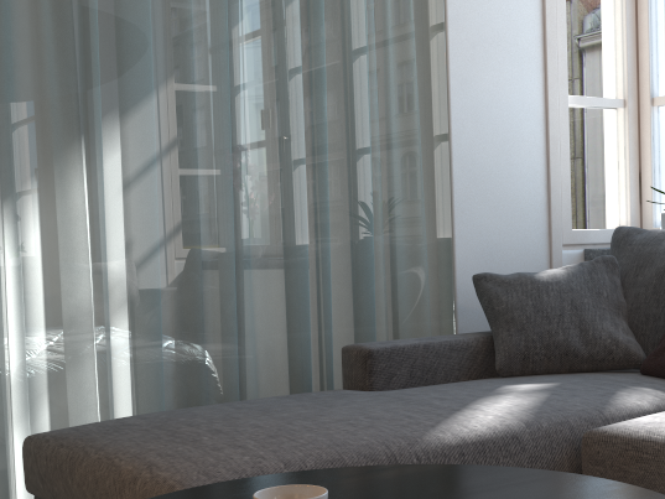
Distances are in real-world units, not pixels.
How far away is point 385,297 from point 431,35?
0.91 m

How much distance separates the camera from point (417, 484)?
165cm

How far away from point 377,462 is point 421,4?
1.97 metres

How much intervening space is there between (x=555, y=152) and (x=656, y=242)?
27.6 inches

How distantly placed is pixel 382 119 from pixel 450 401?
1.21 m

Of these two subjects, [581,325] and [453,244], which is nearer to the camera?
[581,325]

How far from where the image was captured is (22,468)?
2978 mm

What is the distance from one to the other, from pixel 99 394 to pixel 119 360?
11 centimetres

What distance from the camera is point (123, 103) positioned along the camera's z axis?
10.4ft

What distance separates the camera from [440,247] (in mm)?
3748

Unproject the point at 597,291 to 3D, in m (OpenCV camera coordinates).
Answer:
(0.83, 0.13, 3.37)

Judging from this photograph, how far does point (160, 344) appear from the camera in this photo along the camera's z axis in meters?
3.20

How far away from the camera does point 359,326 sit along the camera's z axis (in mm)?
3564

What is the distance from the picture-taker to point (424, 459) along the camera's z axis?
2.28 metres

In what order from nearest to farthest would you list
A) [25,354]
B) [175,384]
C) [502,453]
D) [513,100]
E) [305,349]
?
[502,453] < [25,354] < [175,384] < [305,349] < [513,100]

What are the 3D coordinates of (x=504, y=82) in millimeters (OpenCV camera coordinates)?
(615, -594, 3916)

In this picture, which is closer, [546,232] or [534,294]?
[534,294]

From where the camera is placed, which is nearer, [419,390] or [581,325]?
[419,390]

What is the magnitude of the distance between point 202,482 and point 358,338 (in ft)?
5.07

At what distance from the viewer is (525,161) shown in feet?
13.0

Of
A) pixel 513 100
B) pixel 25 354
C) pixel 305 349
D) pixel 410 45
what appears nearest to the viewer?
pixel 25 354

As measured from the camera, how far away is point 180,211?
3241mm

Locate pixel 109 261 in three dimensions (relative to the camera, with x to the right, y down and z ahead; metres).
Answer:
(-0.62, 0.04, 3.12)
